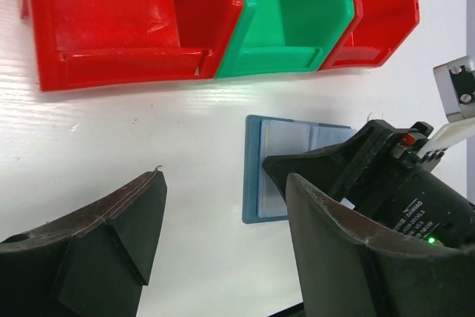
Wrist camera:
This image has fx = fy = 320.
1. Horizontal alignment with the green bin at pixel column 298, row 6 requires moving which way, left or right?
right
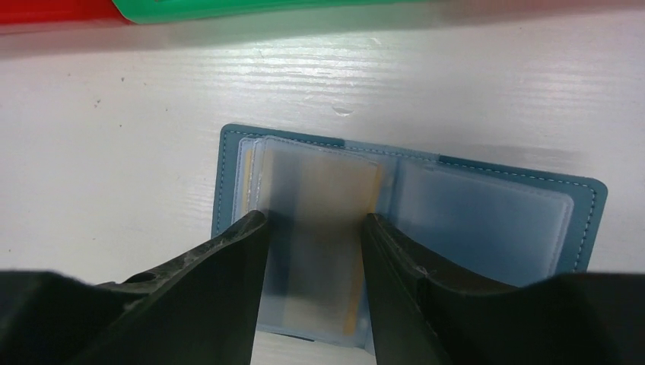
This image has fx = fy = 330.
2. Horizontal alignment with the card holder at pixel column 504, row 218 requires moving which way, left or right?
right
